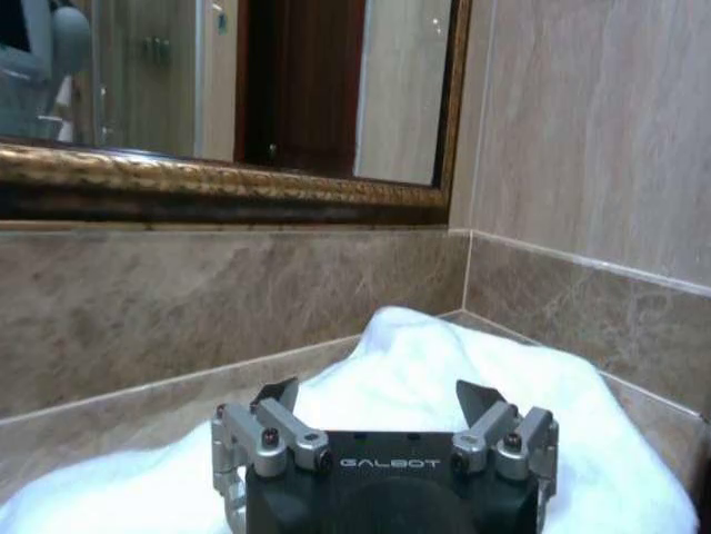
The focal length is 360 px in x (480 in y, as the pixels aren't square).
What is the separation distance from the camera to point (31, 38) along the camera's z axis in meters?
0.754

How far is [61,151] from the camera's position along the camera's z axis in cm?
29.2

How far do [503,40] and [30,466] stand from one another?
2.408 ft

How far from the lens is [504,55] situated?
0.632 meters

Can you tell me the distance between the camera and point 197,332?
0.382 meters

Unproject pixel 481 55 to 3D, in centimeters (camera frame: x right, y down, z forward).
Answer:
(21.9, -29.2, 65.5)

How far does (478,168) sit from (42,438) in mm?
653

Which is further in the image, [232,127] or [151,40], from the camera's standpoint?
[151,40]

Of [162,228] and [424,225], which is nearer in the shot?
[162,228]

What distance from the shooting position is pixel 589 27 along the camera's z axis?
21.13 inches

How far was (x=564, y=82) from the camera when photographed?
1.847ft

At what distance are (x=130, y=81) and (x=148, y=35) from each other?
0.203m

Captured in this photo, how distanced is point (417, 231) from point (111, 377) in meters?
0.417

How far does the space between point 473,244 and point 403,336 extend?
31.7 centimetres

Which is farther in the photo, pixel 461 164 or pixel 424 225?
pixel 461 164

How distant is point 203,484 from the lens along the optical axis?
0.738ft

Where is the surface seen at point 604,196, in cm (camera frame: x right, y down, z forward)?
(35.5, -8.1, 52.6)

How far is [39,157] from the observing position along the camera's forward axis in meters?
0.283

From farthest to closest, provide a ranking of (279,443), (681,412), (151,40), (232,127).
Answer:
1. (151,40)
2. (232,127)
3. (681,412)
4. (279,443)

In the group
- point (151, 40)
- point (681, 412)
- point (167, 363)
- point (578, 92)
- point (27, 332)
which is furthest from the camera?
point (151, 40)

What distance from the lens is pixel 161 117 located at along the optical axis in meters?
1.961

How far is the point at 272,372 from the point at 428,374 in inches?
6.97

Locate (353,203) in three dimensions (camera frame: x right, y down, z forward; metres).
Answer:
(-0.008, -0.067, 0.480)
